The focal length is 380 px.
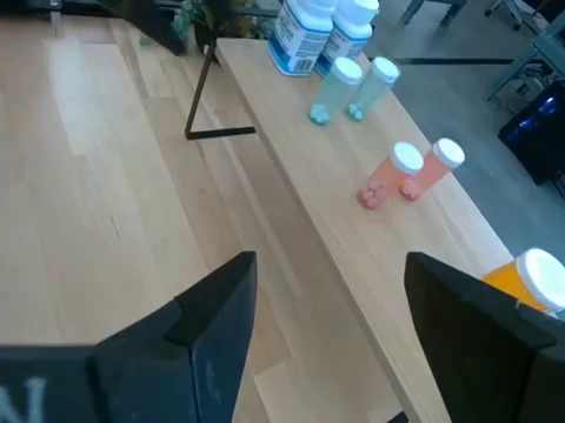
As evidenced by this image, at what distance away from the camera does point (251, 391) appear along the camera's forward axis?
35.4 cm

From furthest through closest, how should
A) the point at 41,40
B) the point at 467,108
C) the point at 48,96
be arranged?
the point at 467,108, the point at 41,40, the point at 48,96

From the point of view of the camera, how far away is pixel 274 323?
39.8 cm

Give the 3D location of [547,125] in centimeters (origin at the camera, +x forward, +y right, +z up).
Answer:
(254.7, 183.3, 59.7)

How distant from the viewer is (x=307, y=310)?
1.377 ft

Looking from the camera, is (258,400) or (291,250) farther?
(291,250)

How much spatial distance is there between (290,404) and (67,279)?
0.779 ft

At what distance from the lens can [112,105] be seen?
474 mm

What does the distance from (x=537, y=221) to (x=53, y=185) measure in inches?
105.53

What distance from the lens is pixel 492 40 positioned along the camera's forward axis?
148.00 inches

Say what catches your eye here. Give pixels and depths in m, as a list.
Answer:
- shelf (360, 241): 0.305 m

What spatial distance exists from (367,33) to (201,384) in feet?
1.25

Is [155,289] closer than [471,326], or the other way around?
[471,326]

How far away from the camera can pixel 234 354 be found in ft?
0.29

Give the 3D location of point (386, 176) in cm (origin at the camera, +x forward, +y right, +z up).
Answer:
(29.9, 8.3, 2.8)

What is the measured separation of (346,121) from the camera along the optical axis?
38.3cm

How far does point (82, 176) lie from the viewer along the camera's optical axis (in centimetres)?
40.9

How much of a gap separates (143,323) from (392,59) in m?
3.03
